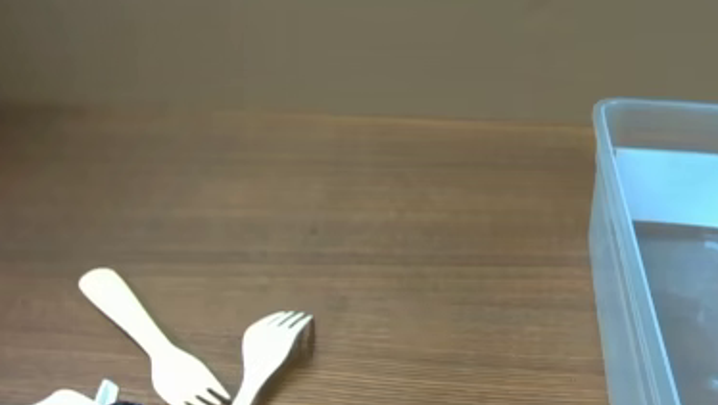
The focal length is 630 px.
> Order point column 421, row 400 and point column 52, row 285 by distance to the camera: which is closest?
point column 421, row 400
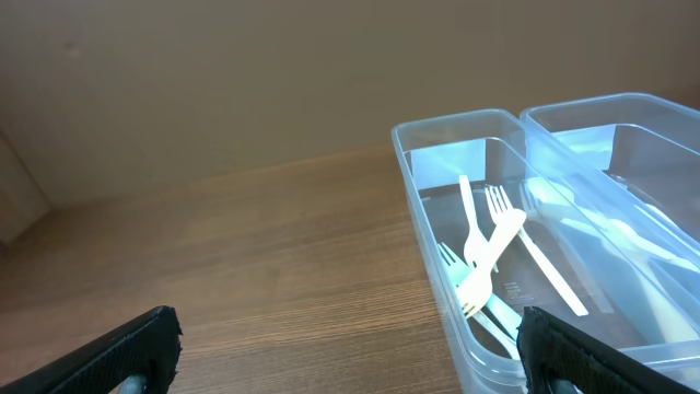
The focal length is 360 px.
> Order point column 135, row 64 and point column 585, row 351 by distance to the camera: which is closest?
point column 585, row 351
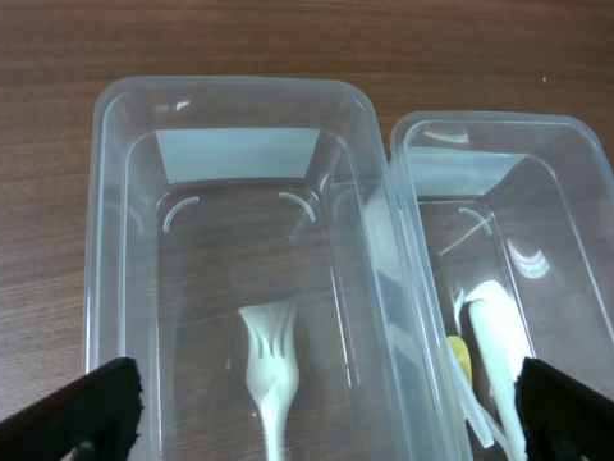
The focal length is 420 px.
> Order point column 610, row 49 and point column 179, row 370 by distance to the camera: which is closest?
point column 179, row 370
